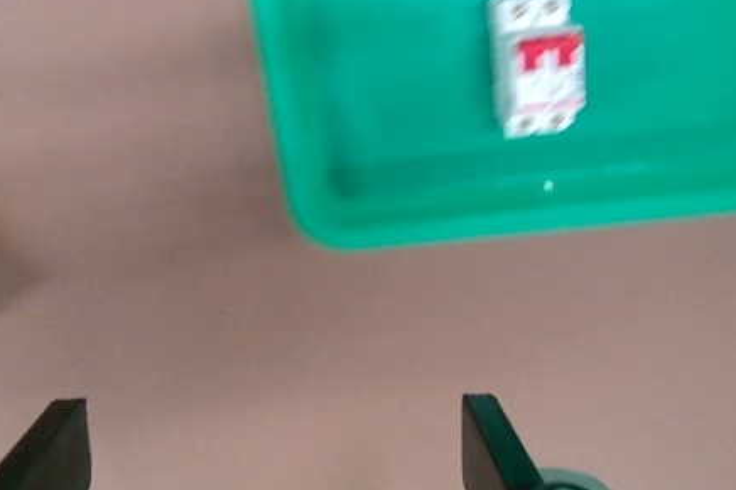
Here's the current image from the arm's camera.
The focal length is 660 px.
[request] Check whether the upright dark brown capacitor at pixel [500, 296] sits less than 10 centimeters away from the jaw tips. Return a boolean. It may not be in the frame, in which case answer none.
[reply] none
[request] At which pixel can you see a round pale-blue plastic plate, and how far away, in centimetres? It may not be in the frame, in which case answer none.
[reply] none
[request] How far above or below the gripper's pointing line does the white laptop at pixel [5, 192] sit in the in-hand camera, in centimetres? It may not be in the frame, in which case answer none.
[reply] none
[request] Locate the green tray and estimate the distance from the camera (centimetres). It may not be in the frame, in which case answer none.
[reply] [282, 117], 40.6 centimeters
